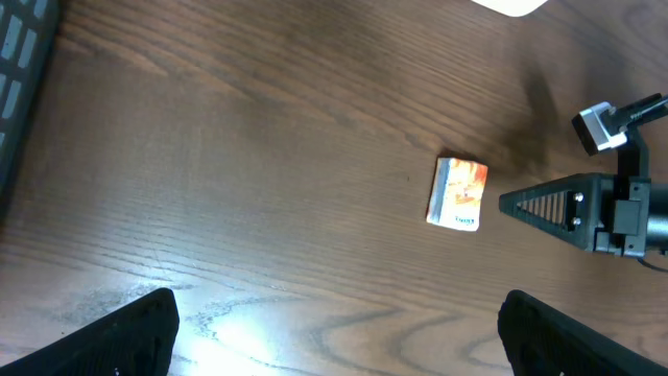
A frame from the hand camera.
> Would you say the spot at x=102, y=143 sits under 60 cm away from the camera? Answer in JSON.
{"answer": true}
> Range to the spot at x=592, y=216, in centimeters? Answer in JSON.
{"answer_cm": 28.0}
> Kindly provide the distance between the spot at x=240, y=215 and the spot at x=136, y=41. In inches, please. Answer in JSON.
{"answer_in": 7.0}
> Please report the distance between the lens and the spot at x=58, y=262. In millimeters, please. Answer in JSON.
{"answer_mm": 281}
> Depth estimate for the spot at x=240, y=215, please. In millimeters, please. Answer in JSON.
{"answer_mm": 324}
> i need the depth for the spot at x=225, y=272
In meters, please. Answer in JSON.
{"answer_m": 0.323}
